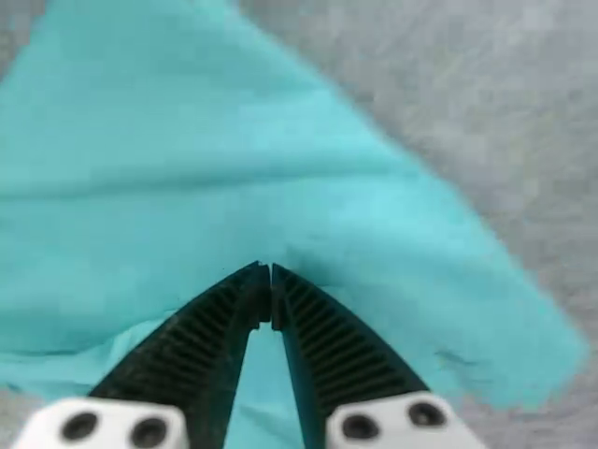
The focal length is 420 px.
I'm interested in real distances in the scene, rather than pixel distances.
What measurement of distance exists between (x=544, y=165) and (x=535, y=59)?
33 millimetres

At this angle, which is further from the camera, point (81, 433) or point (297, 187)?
point (297, 187)

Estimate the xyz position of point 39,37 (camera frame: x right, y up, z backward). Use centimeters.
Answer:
(-7.0, 5.0, -11.7)

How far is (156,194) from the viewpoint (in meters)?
0.131

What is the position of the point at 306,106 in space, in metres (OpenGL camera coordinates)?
(0.004, 0.032, -0.120)

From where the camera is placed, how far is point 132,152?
126 mm

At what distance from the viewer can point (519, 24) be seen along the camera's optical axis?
0.382ft

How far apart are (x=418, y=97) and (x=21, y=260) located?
0.137 m

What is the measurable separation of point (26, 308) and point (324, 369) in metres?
0.112

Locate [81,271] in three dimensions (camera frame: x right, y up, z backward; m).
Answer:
(-0.070, -0.017, -0.141)

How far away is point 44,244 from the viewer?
0.453 feet

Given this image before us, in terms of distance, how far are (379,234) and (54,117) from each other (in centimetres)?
10.2

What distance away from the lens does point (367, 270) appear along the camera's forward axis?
0.452 feet

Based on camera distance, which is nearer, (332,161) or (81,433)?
(81,433)

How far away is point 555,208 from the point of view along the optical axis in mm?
140

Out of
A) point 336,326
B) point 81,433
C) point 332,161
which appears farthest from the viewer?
point 332,161

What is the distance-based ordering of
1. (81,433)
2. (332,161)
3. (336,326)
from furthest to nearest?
(332,161)
(336,326)
(81,433)

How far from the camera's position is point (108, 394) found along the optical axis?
8.2 centimetres

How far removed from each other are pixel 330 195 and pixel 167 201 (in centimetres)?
5.0

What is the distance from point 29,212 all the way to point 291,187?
0.083 meters

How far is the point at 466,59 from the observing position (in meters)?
0.121

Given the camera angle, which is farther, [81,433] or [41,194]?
[41,194]

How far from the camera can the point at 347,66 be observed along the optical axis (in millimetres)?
123
